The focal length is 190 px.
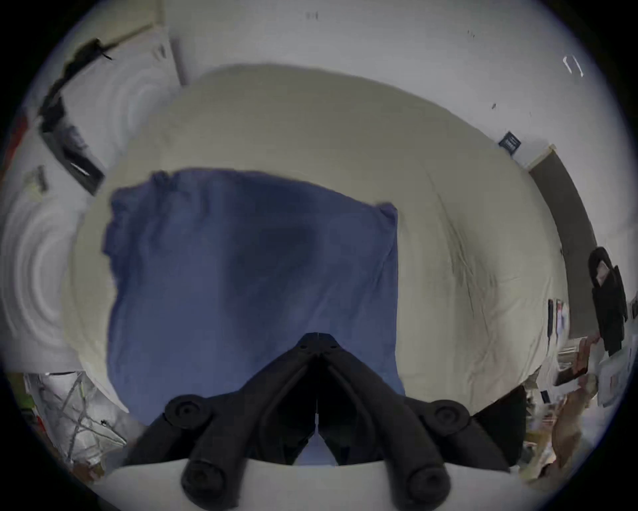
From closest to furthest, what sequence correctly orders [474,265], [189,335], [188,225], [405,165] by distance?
[189,335] < [188,225] < [474,265] < [405,165]

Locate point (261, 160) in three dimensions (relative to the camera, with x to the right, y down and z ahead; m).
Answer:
(-0.102, -0.166, 0.292)

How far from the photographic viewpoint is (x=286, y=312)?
220 millimetres

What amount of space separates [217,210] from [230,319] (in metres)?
0.153

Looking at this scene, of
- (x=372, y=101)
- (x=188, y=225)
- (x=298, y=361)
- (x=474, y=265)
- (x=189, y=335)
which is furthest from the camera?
(x=372, y=101)

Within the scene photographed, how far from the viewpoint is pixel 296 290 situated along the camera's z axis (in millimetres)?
230

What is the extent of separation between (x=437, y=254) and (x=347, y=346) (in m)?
0.211

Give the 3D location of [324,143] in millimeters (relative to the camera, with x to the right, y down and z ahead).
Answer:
(9, -221, 327)

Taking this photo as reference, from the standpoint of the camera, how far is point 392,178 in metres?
0.319

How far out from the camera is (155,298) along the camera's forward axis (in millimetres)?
193

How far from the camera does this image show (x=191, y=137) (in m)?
0.300

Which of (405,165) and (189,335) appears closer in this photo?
(189,335)

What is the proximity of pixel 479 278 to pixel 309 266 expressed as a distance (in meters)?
0.331

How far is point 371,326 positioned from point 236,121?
479 millimetres

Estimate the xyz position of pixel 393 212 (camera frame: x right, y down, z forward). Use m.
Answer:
(0.120, -0.071, 0.288)

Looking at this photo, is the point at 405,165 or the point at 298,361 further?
the point at 405,165

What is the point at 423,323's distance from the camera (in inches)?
9.48

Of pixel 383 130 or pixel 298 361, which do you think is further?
pixel 383 130

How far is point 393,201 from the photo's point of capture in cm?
30.0

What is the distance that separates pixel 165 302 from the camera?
195 millimetres

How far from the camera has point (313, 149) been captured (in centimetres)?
31.7

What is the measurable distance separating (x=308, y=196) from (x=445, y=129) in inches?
24.23

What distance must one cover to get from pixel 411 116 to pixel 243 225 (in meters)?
0.602
